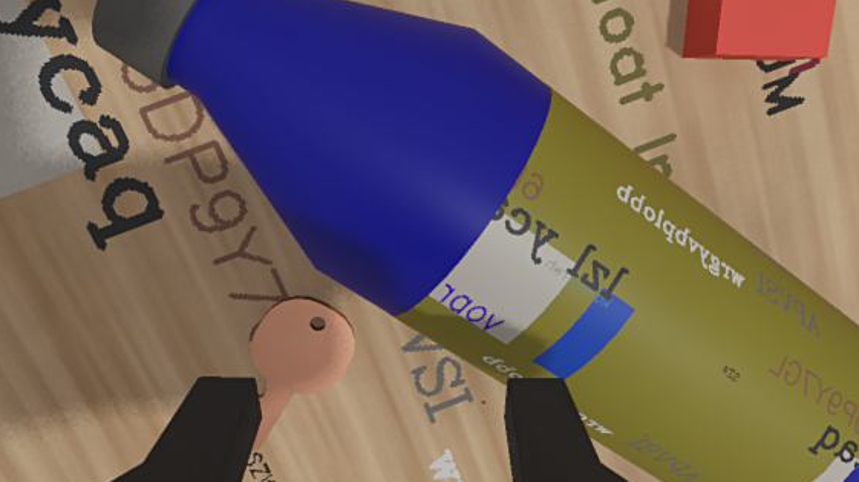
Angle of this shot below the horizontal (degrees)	76
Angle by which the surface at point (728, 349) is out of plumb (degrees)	79
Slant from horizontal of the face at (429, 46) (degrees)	52
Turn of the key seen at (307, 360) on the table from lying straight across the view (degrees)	58
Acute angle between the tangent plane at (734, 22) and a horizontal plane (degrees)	0
